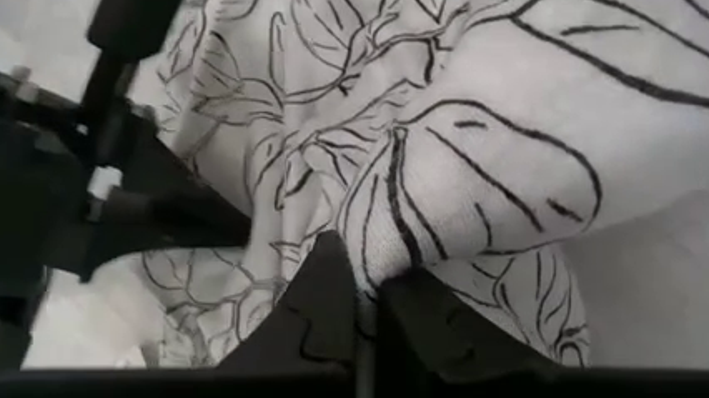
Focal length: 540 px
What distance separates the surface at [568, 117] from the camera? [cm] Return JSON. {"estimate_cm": 9.2}
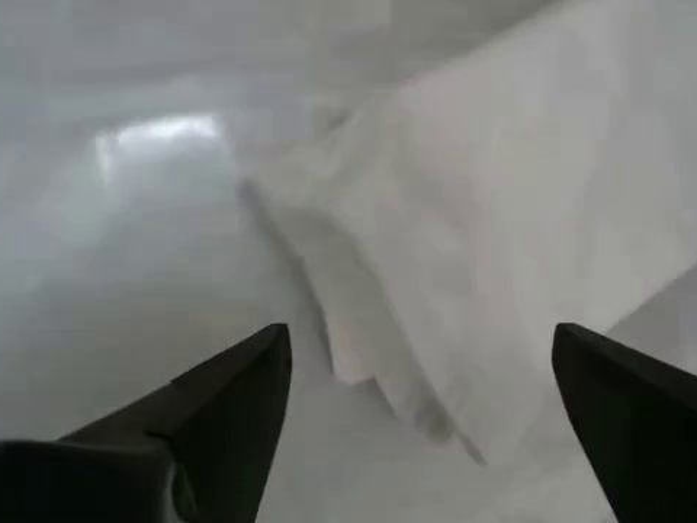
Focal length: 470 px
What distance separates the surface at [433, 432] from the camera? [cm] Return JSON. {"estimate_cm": 19.7}
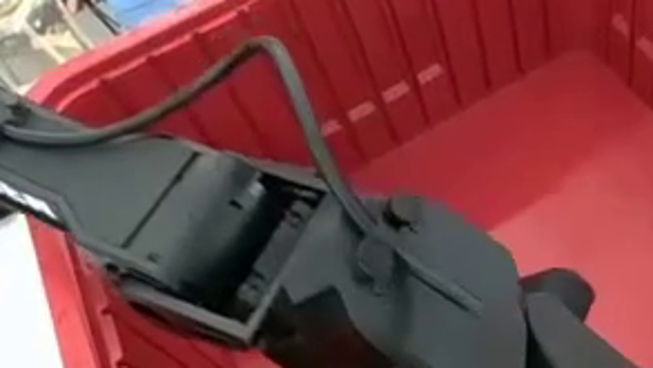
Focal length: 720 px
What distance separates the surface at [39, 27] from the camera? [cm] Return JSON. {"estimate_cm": 57.2}
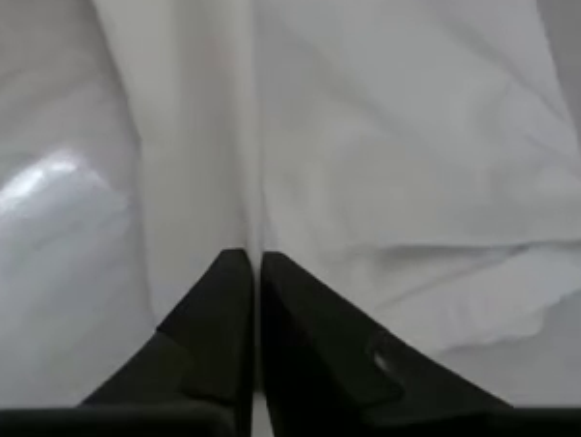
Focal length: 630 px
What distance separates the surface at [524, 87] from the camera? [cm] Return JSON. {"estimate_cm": 27.1}
